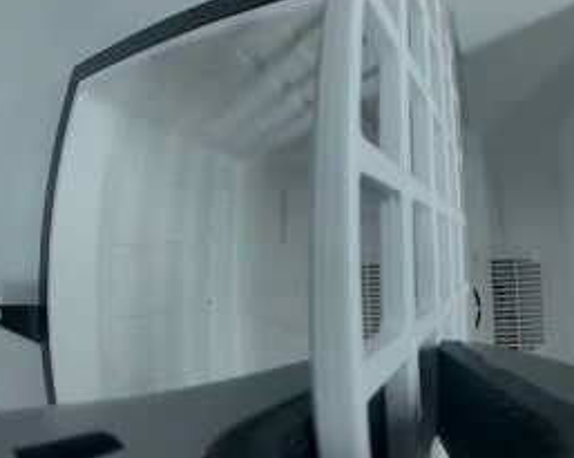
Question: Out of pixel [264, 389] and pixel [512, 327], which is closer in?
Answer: pixel [264, 389]

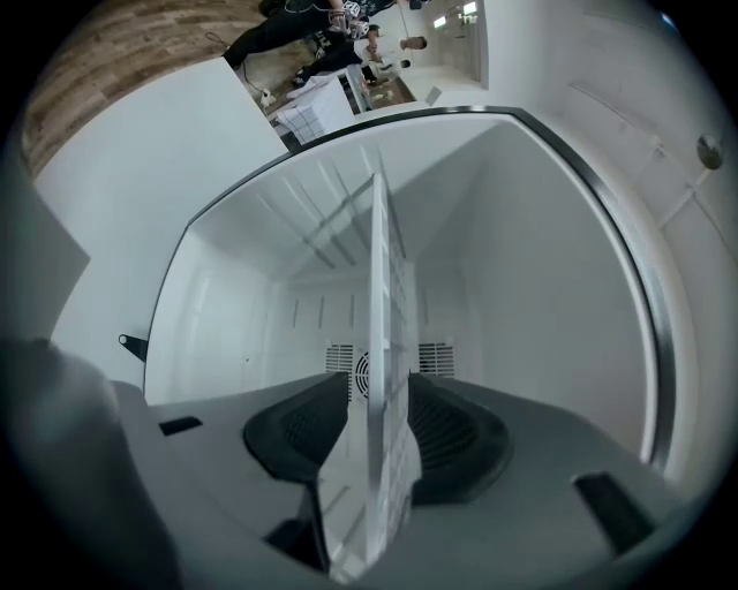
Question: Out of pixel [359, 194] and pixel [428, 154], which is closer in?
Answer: pixel [428, 154]

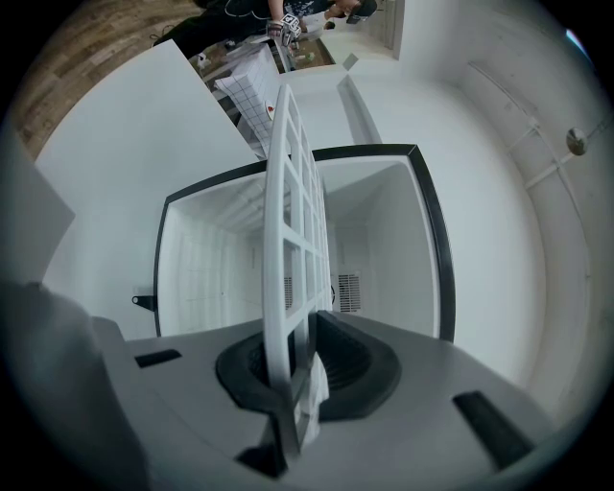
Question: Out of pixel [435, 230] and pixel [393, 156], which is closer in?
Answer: pixel [435, 230]

